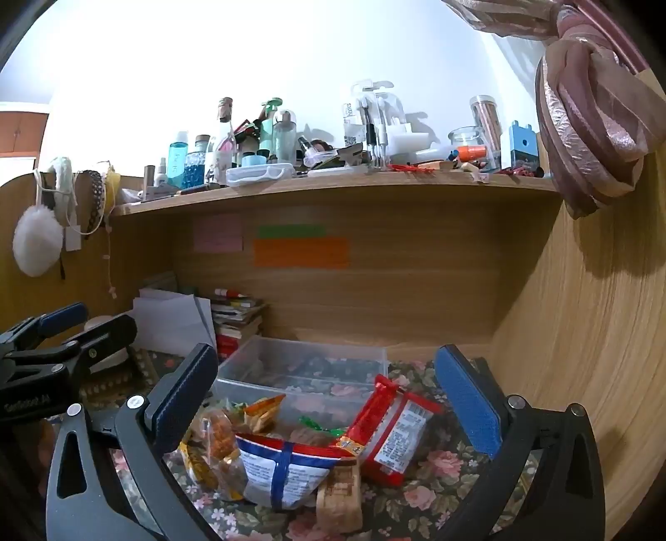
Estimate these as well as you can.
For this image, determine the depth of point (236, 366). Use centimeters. 40.3
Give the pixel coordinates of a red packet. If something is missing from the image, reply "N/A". (391, 437)
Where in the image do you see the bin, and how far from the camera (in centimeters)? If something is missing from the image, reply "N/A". (304, 375), 47.9 centimetres
